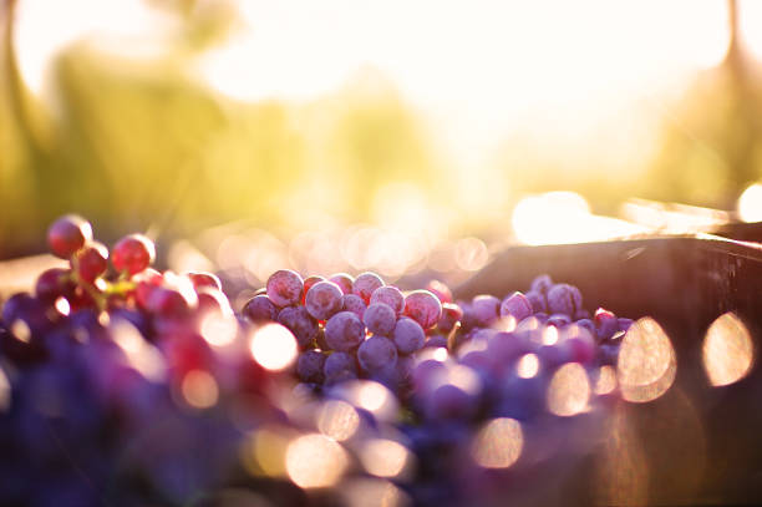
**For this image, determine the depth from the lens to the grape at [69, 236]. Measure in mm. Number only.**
200

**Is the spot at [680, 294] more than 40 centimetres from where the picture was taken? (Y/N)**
N

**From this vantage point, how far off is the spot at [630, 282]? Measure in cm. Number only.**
26.5

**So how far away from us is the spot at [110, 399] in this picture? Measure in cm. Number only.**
13.5

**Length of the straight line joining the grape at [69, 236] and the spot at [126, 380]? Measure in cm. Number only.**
8.4

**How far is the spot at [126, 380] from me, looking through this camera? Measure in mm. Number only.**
135

